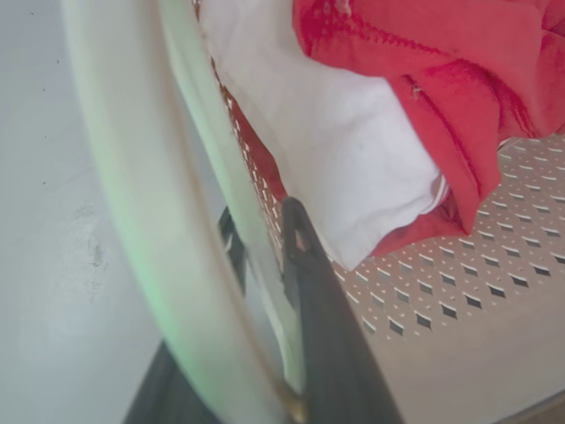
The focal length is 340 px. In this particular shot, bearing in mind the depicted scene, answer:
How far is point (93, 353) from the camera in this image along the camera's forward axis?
27.8cm

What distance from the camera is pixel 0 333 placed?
290 mm

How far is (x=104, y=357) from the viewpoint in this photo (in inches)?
10.87

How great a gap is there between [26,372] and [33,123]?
212 mm

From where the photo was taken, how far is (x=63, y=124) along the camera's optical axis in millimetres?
246

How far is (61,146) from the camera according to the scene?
0.251 metres

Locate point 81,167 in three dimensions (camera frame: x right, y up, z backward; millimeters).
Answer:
(-155, 34, -254)

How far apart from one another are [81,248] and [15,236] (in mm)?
63

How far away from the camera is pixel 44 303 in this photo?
0.923 feet

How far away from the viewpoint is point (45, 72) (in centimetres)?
23.1

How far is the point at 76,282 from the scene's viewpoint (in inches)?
10.67

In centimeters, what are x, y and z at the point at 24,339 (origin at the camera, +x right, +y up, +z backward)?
(-22.4, -11.1, -29.0)

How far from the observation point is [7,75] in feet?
0.744

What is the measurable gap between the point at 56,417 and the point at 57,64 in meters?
0.286

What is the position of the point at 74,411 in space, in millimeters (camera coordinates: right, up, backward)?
(-173, -166, -283)
